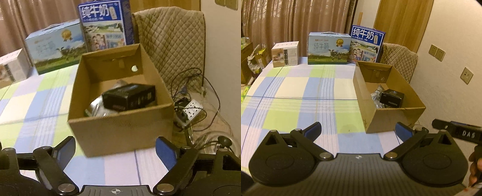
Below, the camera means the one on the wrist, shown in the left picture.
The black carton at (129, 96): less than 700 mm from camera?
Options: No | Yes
Yes
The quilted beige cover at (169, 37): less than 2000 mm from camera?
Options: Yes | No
Yes
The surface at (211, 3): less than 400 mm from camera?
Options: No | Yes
No
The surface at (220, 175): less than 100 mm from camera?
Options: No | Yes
Yes
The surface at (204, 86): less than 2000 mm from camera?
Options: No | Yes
Yes
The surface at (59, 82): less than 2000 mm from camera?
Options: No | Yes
Yes
